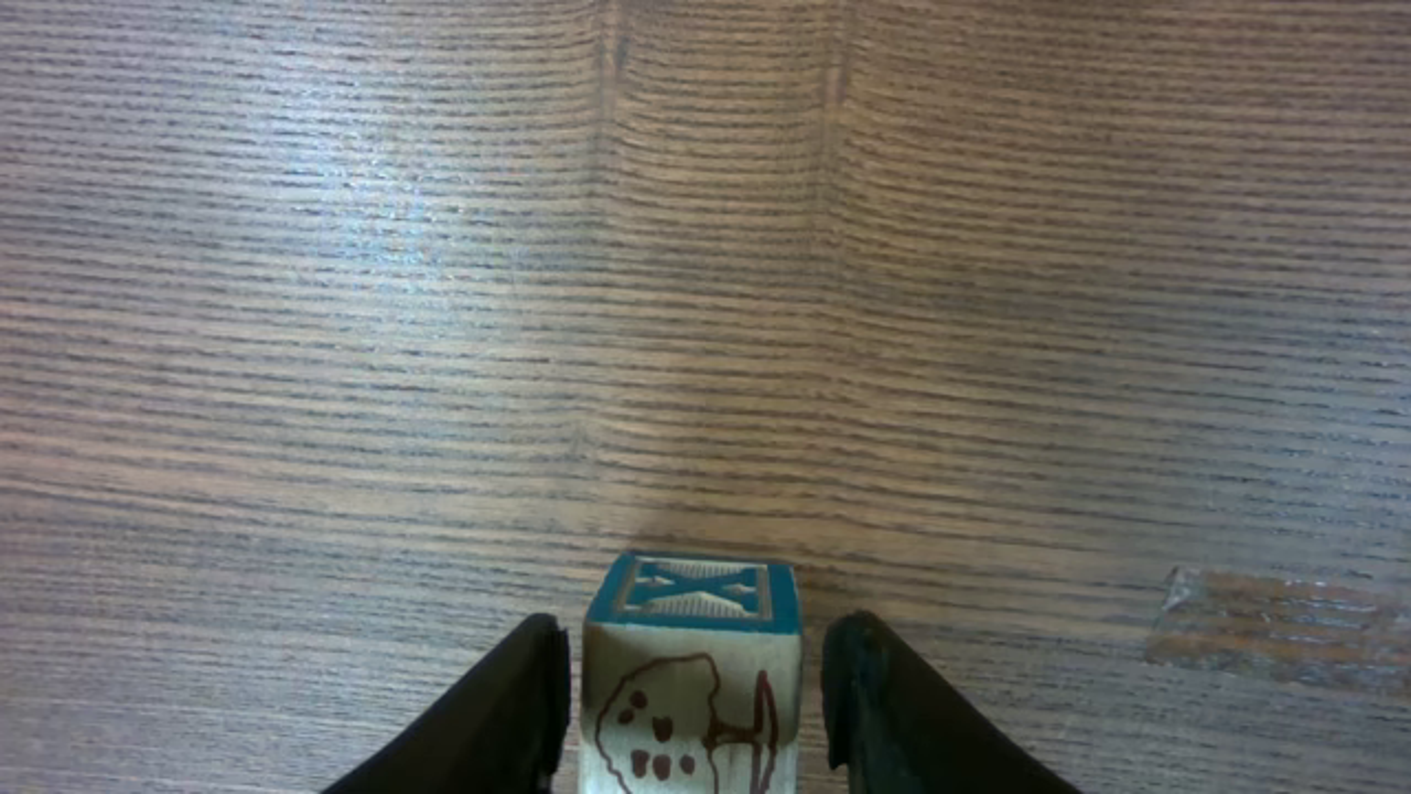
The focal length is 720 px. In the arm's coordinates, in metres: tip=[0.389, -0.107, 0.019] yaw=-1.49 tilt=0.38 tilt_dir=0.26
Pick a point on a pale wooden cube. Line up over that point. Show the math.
Pale wooden cube: at (688, 594)
Spot straight below the gripper: (701, 652)
Gap right in the image ≈ -0.003 m
Gap up in the image ≈ 0.004 m
Image right, in the arm's axes = (cos(yaw), sin(yaw)) = (cos(-1.49), sin(-1.49)) = (0.081, -0.997)
Image up, in the arm's axes = (-sin(yaw), cos(yaw)) = (0.997, 0.081)
Move = gap right · image right + gap up · image up = -0.003 · (0.081, -0.997) + 0.004 · (0.997, 0.081) = (0.004, 0.003) m
New position = tip + move = (0.389, -0.107) + (0.004, 0.003) = (0.393, -0.104) m
Length of the move = √(0.004² + 0.003²) = 0.005 m
Lined up before the move (within 0.02 m)? 0.005 < 0.02, so yes
